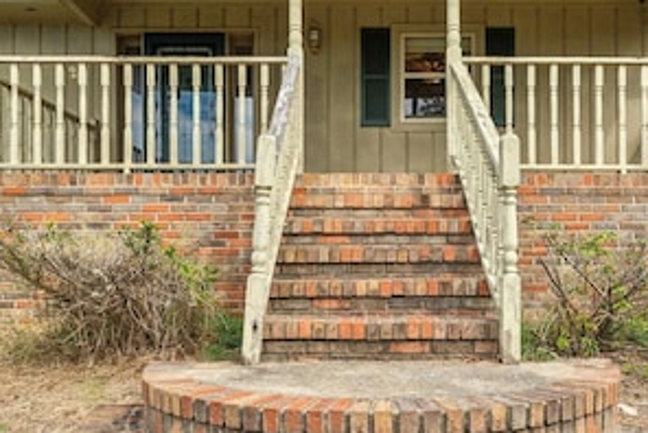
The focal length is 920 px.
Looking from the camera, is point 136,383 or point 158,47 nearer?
point 136,383

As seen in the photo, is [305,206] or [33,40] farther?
[33,40]

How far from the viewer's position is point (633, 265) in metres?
5.26

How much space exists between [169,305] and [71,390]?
67cm

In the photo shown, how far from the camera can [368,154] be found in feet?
33.0

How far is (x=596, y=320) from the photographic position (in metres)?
5.21

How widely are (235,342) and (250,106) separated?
116 inches

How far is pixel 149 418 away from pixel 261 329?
37.5 inches

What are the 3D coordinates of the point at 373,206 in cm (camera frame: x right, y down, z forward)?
(32, -7, 597)

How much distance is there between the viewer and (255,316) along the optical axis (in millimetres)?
4544

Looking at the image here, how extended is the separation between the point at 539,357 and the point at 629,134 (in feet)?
19.6

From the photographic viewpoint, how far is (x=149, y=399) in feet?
12.2

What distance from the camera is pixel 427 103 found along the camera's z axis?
10.1 m

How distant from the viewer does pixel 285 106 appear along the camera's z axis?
19.2 feet

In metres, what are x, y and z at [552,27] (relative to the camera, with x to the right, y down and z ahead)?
(2.53, -2.09, 9.97)

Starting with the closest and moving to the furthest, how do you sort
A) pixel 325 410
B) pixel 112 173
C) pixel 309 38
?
pixel 325 410, pixel 112 173, pixel 309 38

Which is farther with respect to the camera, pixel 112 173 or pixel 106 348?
pixel 112 173

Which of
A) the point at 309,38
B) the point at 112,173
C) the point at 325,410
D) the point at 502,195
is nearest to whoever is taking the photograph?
the point at 325,410

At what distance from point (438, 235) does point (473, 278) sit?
664mm

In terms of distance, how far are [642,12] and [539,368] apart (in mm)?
6974

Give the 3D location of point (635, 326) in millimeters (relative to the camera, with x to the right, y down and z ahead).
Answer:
(1853, 654, 5445)

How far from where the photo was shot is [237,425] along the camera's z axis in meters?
3.33

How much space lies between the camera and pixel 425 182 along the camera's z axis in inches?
247
